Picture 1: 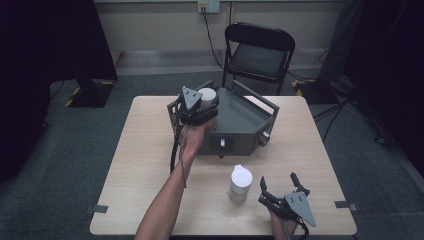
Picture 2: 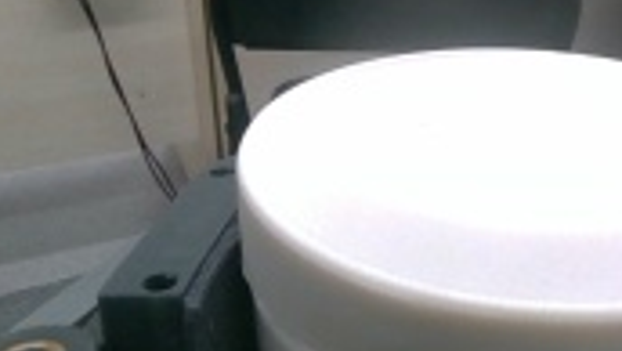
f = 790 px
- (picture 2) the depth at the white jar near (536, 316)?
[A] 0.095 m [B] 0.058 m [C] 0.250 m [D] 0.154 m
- B
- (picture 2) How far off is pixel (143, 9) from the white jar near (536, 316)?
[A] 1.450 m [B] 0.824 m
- A
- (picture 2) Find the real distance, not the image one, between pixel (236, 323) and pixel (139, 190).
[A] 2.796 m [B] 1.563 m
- B
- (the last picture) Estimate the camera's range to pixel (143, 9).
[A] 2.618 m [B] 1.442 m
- B
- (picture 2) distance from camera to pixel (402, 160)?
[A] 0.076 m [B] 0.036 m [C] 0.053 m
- A
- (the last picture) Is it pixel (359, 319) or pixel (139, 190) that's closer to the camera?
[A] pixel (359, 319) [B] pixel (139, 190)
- A
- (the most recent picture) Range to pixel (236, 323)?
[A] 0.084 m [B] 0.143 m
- A
